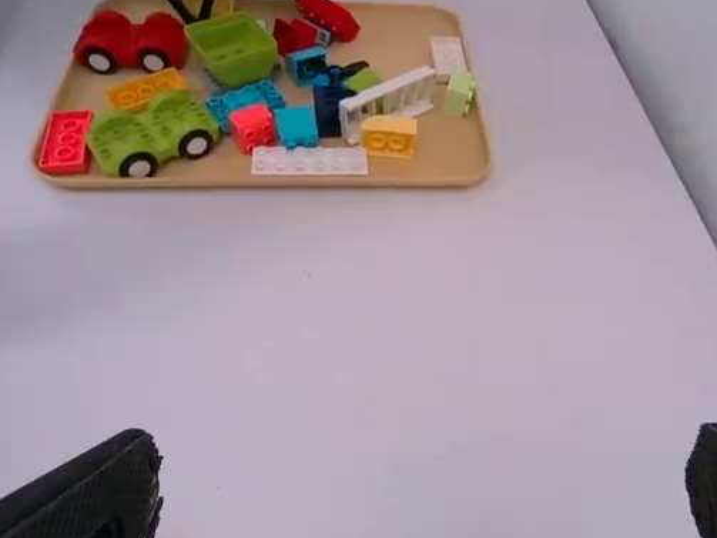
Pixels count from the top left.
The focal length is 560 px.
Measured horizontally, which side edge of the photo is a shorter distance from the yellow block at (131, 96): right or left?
left
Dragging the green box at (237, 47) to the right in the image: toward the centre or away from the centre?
toward the centre
